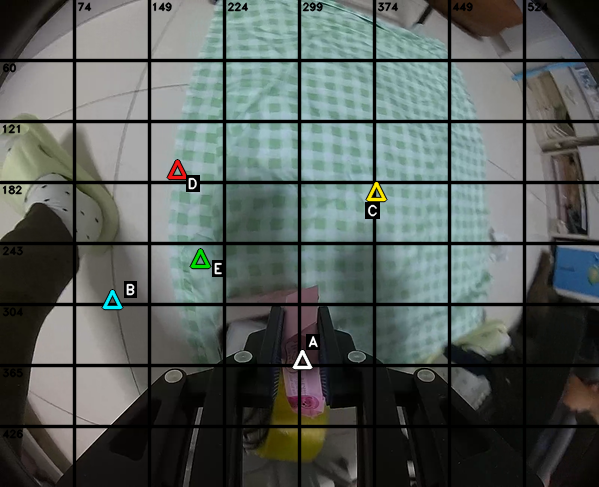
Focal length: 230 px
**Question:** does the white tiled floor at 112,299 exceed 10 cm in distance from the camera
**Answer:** Yes

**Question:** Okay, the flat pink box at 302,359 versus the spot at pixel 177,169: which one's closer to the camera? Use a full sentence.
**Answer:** Between the flat pink box at 302,359 and the spot at pixel 177,169, the lens is nearest to the flat pink box at 302,359.

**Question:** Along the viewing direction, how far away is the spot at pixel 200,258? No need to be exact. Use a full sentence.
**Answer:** The spot at pixel 200,258 appears at a camera distance of 24 cm.

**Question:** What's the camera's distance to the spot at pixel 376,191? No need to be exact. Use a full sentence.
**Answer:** Measured from the camera, the spot at pixel 376,191 is 29 cm away.

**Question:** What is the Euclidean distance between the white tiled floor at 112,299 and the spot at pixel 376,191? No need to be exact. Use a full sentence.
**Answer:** The vector from the white tiled floor at 112,299 to the spot at pixel 376,191 has a length of 38 cm.

